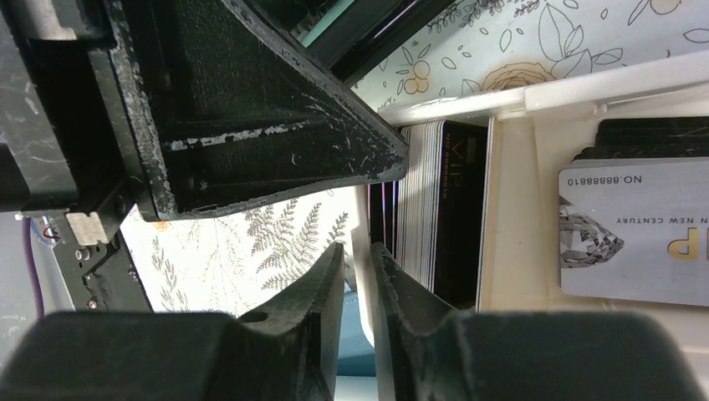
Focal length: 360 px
Along the approach direction, how far is the silver VIP card past the fingertips (inches)?
Answer: 0.3 inches
In this wrist-cam shot, is the silver VIP card on the left or the right side of the fingers?
A: left
B: right
Answer: B: right
